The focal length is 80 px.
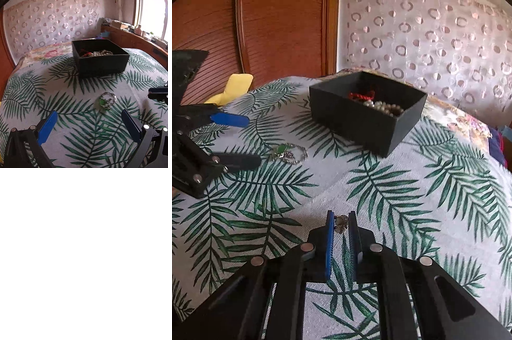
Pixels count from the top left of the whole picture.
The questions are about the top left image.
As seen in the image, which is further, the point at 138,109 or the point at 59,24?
the point at 59,24

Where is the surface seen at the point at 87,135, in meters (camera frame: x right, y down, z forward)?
(0.005, 0.079, 0.106)

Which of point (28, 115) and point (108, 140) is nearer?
point (108, 140)

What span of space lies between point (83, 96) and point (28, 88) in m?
0.152

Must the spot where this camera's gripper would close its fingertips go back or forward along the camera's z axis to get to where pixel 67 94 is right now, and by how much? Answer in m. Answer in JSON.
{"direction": "forward", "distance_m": 0.032}

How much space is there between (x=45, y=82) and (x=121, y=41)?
5.649ft

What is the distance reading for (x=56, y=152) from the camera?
3.29 inches

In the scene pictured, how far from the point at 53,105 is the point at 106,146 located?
4.63 inches

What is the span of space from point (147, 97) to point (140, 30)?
1.665 metres

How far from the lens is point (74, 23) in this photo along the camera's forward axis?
1.519 metres

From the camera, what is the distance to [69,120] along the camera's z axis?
124 mm

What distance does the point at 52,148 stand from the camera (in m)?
0.088

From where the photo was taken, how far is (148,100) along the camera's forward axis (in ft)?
0.453

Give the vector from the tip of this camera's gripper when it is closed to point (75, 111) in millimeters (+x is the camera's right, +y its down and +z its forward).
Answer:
(-24, 7, 6)

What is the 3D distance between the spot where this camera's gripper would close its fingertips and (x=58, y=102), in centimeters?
6.1

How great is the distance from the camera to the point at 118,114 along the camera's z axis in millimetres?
126

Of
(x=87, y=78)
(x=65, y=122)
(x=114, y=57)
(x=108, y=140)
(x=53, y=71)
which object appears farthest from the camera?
(x=53, y=71)

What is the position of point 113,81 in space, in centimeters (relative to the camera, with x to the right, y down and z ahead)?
(7.1, -0.7, 18.1)

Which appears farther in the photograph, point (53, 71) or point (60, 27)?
point (60, 27)

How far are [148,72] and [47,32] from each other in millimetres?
2014

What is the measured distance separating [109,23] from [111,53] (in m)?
1.998

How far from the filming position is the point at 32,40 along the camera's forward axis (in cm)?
139.9

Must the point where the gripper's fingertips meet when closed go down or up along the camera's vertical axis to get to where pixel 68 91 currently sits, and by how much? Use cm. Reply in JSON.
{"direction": "up", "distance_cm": 2.5}

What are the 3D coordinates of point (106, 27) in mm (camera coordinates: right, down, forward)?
(533, -1468, 1589)

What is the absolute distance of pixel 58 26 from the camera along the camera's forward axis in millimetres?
1440

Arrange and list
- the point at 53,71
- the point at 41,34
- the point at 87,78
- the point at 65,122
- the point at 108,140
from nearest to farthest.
the point at 108,140 → the point at 65,122 → the point at 87,78 → the point at 53,71 → the point at 41,34

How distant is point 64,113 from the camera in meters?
0.133
